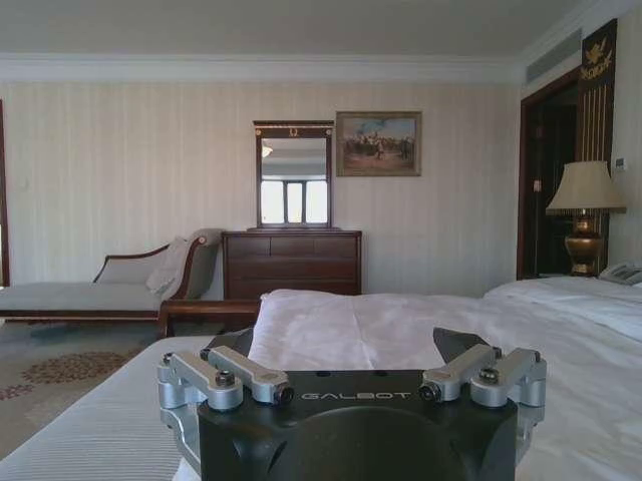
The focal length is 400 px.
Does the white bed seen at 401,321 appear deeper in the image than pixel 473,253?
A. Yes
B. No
B. No

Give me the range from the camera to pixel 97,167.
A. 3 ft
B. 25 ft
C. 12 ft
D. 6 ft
C. 12 ft

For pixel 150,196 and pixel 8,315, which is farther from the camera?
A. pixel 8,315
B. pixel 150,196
B. pixel 150,196

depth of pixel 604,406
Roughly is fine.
2 ft.

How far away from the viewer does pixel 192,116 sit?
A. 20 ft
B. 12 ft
B. 12 ft

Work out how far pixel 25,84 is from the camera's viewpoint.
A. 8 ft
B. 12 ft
B. 12 ft

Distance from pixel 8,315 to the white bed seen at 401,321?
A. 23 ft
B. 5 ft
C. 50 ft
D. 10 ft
D. 10 ft

